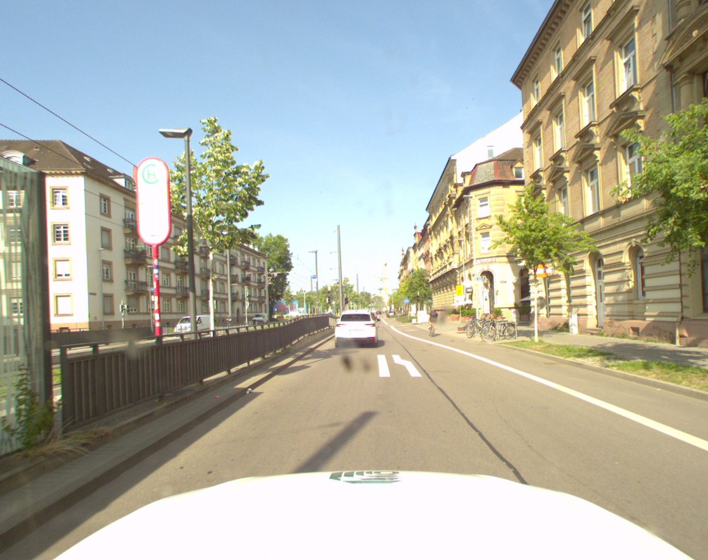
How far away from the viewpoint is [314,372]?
1070 cm

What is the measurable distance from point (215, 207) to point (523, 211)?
12.9 metres

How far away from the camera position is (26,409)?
384 centimetres

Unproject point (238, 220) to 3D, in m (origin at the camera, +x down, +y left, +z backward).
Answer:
(-1.35, 2.66, -10.07)

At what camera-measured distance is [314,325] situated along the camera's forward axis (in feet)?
70.9

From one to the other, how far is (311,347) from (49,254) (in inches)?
497

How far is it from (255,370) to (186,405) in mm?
3693

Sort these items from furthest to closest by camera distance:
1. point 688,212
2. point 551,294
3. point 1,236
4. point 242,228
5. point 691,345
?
point 551,294 > point 691,345 > point 242,228 > point 688,212 > point 1,236

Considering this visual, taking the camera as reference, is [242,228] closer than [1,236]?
No

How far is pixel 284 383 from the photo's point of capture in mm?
9041

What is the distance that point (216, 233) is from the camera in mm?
9502

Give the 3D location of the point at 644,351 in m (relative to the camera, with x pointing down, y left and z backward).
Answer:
(2.09, -8.61, -12.37)

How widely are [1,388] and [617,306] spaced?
19258 millimetres

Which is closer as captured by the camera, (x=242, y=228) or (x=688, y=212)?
(x=688, y=212)

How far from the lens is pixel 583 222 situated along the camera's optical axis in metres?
20.0

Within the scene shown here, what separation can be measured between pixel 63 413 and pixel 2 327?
3.30 feet

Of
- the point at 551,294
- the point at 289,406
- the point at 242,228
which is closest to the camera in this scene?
the point at 289,406

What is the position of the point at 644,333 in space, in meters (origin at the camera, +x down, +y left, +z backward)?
(1.93, -10.52, -15.18)

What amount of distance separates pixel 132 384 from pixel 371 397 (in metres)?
3.80

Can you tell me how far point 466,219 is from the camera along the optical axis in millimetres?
45540

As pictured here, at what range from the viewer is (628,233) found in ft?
53.3

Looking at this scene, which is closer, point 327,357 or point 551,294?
point 327,357

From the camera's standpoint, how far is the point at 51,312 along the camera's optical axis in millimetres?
4299
